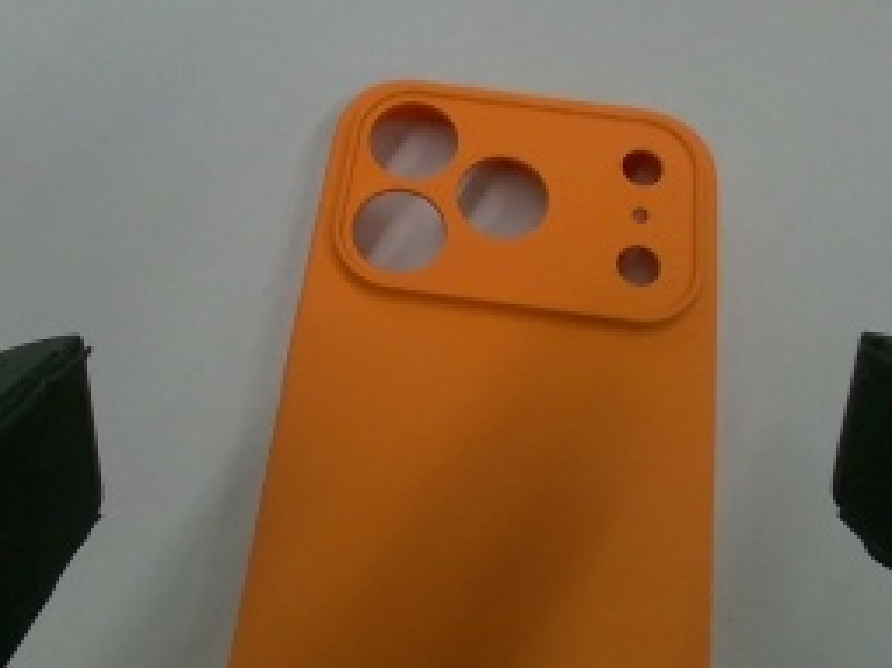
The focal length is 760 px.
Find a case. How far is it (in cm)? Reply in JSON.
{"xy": [501, 421], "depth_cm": 12.9}
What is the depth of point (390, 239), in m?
0.15
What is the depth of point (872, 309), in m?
0.15
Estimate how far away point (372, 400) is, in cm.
13.1
